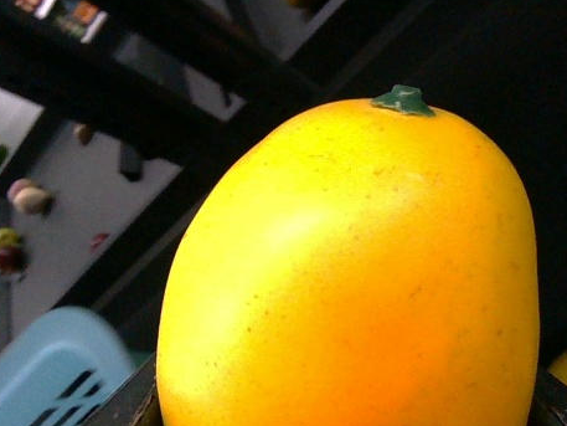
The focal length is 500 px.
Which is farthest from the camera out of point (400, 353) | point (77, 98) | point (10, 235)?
point (10, 235)

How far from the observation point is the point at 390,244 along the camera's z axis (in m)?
0.062

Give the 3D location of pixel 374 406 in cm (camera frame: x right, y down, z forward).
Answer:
(1.2, 2.5, 6.1)

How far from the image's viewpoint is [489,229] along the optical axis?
0.215 feet

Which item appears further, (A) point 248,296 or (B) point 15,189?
(B) point 15,189

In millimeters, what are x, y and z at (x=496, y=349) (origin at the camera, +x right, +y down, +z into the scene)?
(29, 18, 64)

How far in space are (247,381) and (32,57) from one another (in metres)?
0.602

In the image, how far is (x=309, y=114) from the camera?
0.260 feet

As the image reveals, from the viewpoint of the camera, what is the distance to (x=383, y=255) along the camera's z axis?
62 millimetres

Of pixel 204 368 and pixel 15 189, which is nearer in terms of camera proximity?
pixel 204 368

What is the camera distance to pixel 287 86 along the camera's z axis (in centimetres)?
67.4

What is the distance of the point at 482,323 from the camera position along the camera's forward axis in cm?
6.3

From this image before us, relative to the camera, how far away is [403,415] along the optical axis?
61 mm

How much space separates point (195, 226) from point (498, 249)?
1.73 inches

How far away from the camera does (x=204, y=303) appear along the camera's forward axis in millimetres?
69

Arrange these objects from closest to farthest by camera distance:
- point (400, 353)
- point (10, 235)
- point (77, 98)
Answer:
point (400, 353)
point (77, 98)
point (10, 235)

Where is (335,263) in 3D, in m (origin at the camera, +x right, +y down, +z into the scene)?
(0.007, 0.006, 0.062)

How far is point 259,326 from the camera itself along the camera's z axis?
64 millimetres

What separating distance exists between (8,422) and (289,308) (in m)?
0.229

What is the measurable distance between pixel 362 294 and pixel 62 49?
24.52 inches

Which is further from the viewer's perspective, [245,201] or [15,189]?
[15,189]

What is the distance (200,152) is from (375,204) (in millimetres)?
689
